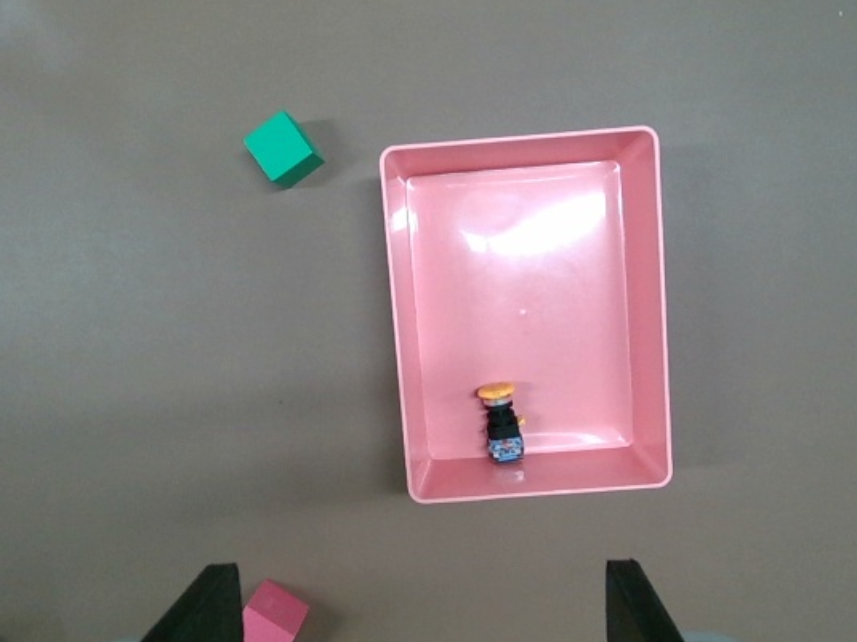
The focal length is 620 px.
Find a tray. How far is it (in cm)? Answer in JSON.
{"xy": [647, 301], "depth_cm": 58.4}
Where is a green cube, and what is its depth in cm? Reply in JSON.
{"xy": [284, 149], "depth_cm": 58.5}
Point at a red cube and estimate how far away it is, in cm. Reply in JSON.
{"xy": [268, 626], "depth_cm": 63.2}
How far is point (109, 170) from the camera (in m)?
0.638
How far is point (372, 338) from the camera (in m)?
0.654
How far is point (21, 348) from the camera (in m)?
0.661
